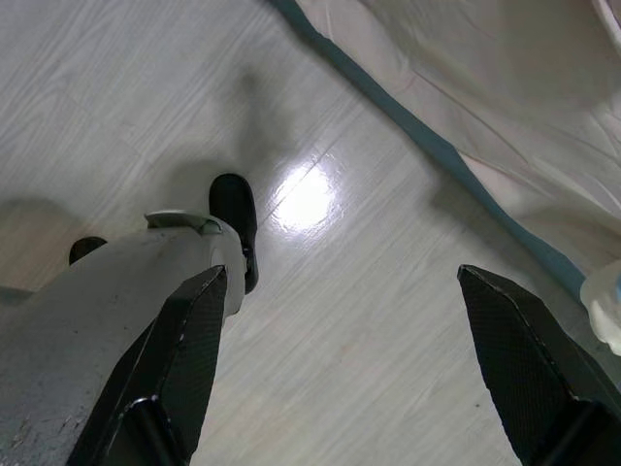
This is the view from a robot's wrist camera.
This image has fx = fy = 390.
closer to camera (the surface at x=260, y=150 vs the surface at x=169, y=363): surface at x=169, y=363
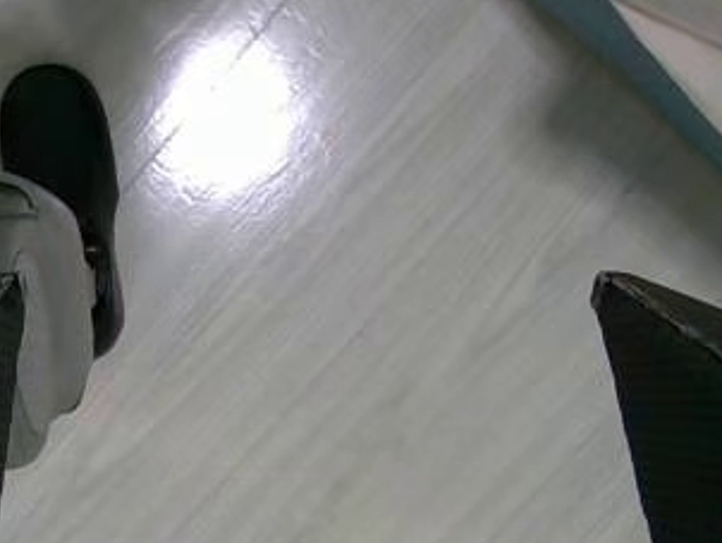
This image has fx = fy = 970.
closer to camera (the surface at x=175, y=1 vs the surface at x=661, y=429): surface at x=661, y=429
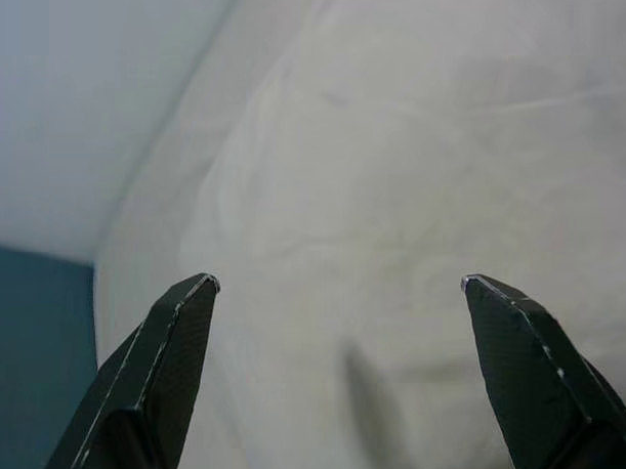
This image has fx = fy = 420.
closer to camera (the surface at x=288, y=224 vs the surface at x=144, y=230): surface at x=288, y=224
